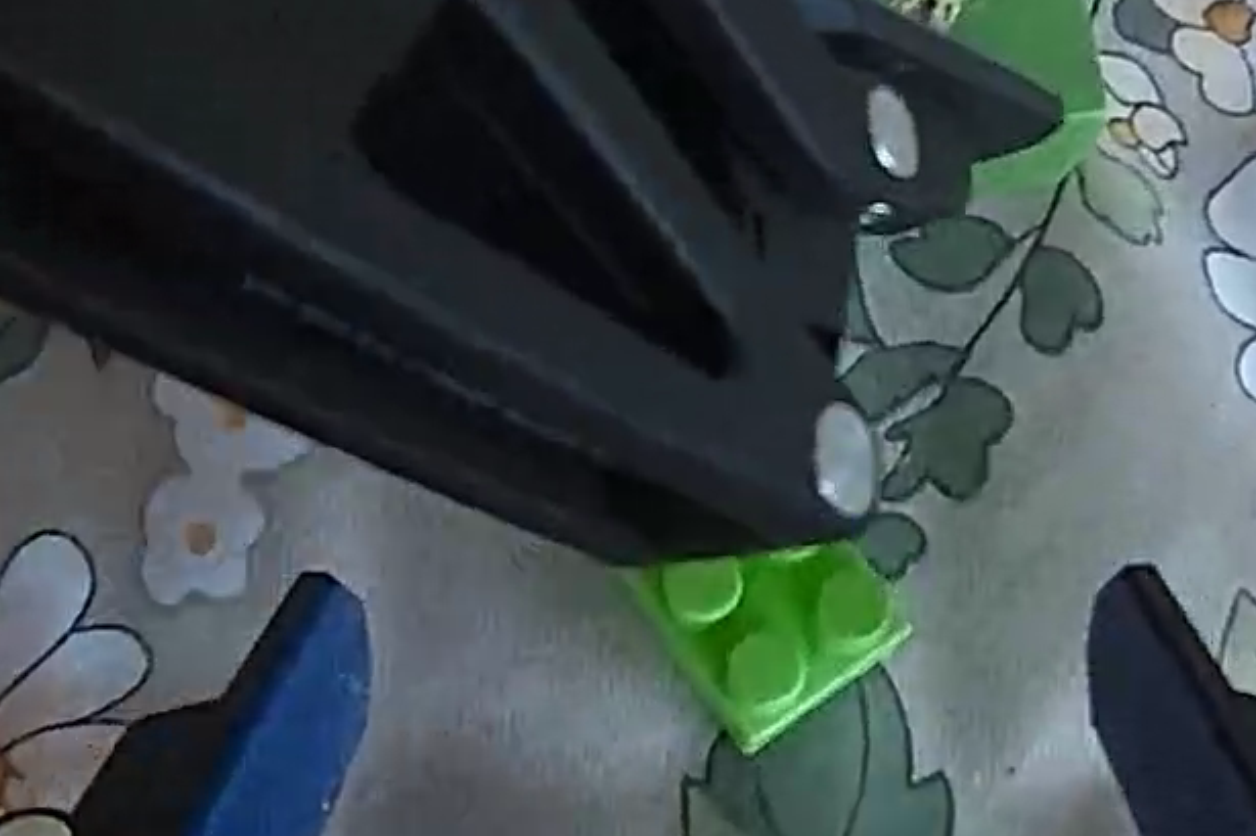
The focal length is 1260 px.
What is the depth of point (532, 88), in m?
0.06
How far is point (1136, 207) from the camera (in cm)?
16.9
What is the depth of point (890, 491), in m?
0.15
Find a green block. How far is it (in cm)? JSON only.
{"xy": [764, 636], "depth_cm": 12.1}
